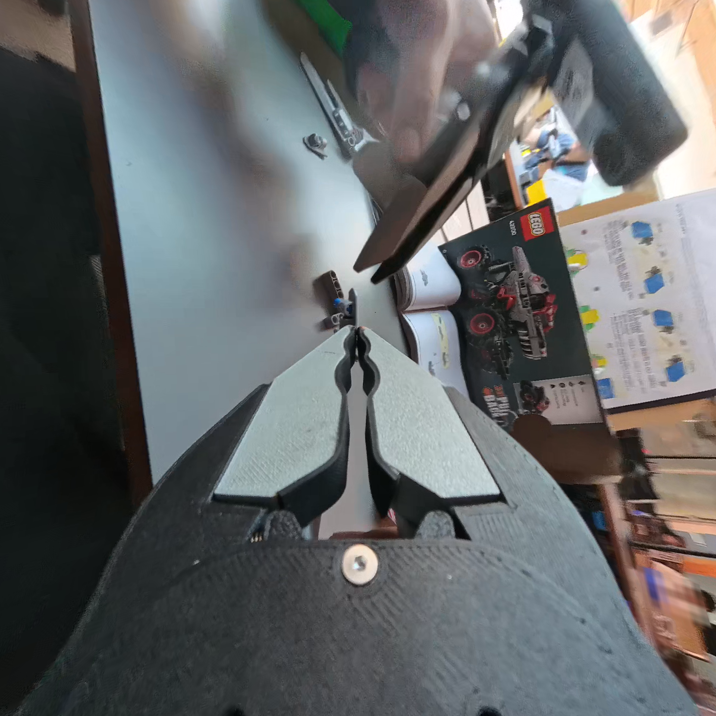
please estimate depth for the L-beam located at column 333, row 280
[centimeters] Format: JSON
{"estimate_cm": 22.3}
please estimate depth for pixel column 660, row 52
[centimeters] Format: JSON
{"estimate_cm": 424.6}
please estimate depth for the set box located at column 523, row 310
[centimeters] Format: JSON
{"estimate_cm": 35.9}
